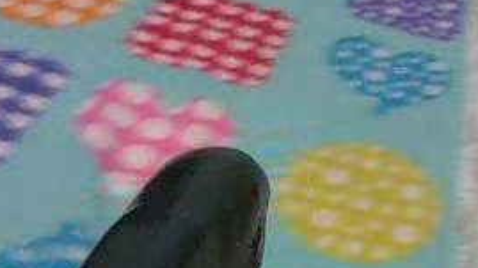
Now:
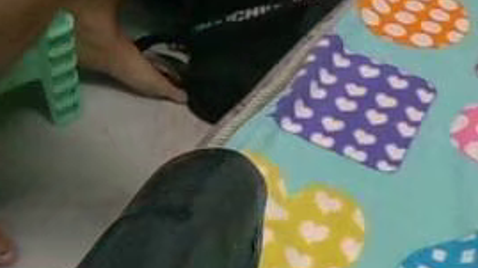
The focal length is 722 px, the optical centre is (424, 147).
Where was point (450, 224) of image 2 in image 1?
[46, 219]
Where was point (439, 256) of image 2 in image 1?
[23, 256]
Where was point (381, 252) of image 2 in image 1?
out of view
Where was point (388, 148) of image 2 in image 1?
out of view
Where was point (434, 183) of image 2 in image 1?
[37, 176]
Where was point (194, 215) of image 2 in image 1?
on the gripper
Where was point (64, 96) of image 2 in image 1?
out of view
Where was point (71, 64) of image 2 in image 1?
out of view
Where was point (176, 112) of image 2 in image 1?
out of view
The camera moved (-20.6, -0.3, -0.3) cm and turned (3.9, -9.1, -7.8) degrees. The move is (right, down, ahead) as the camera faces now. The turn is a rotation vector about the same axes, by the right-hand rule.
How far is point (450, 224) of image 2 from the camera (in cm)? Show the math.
Same point in image 1: (46, 219)
Lens distortion: small
Without the rotation = (46, 219) rotated by (-3.9, 9.1, 7.8) degrees = (171, 221)
Disparity in x = 171 − 450 = -279 px
Pixels from centre = 171 − 424 = -253 px
Depth = (focal length × move right − pixels from centre × move ahead) / disparity = (722 × (-20.6) − (-253) × (-0.3)) / (-279) = (-14873.2 − 75.9) / (-279) = -14949.1 / (-279) = 53.6 cm
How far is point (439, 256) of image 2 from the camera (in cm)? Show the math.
Same point in image 1: (23, 256)
Lens distortion: small
Without the rotation = (23, 256) rotated by (-3.9, 9.1, 7.8) degrees = (145, 252)
Disparity in x = 145 − 439 = -294 px
Pixels from centre = 145 − 424 = -279 px
Depth = (focal length × move right − pixels from centre × move ahead) / disparity = (722 × (-20.6) − (-279) × (-0.3)) / (-294) = (-14873.2 − 83.7) / (-294) = -14956.9 / (-294) = 50.9 cm
